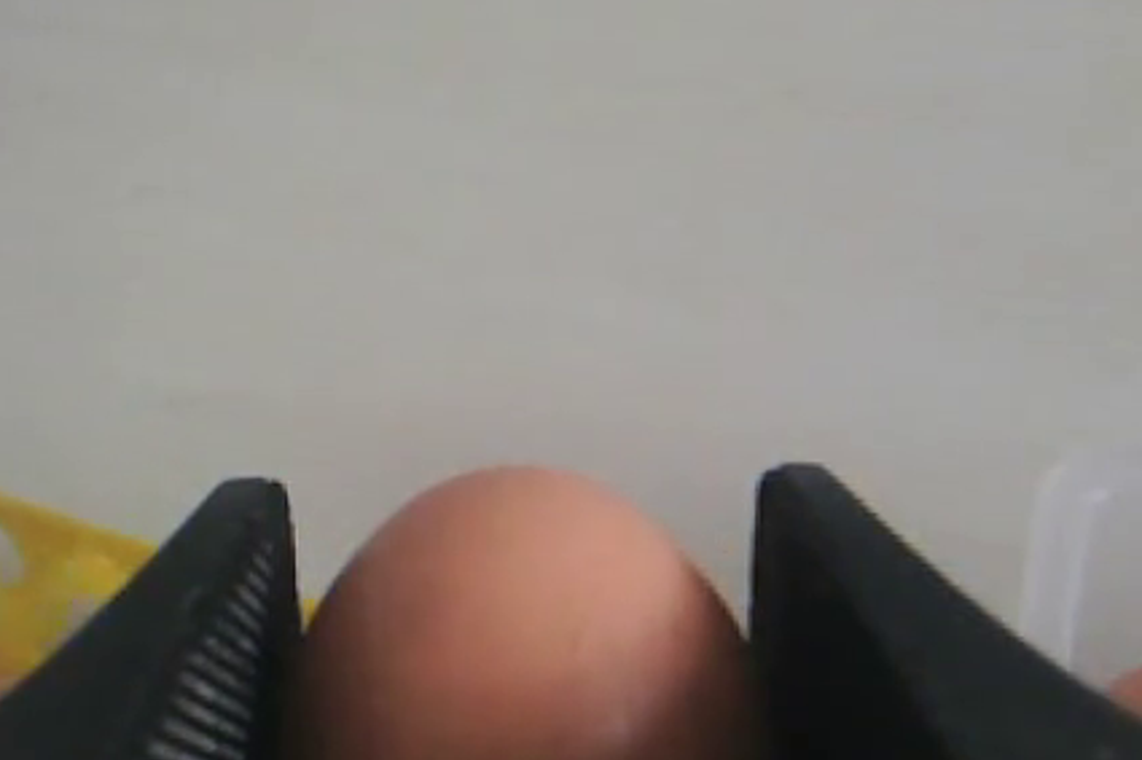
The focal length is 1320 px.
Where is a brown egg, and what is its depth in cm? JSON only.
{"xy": [522, 710], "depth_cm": 9.3}
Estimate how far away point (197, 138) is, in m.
0.347
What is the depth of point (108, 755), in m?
0.075
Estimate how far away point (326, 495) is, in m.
0.260
